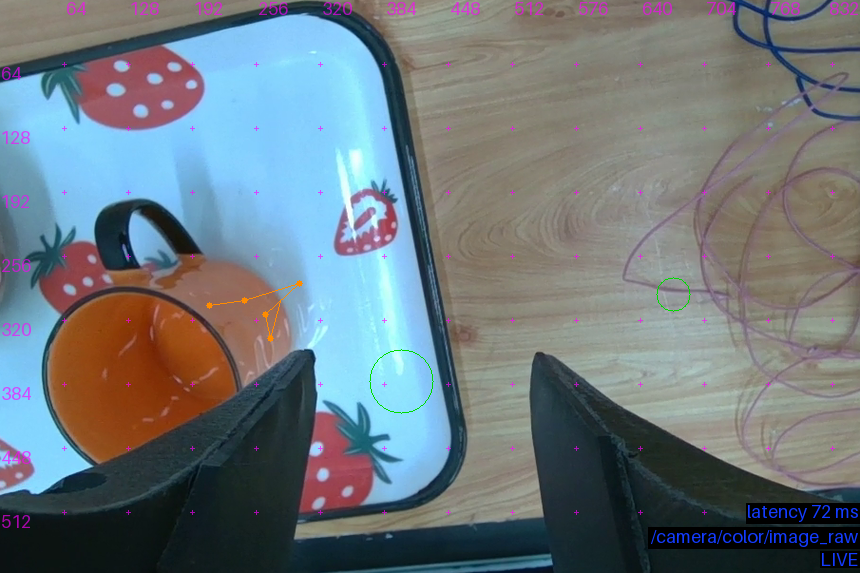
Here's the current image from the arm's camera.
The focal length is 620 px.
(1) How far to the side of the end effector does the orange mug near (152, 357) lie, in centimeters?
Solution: Left by 14.7 cm.
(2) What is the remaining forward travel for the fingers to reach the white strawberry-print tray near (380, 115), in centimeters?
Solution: 18.1 cm.
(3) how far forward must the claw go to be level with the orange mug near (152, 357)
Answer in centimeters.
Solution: 10.2 cm.
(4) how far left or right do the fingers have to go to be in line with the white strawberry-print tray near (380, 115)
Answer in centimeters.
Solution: Left by 2.3 cm.
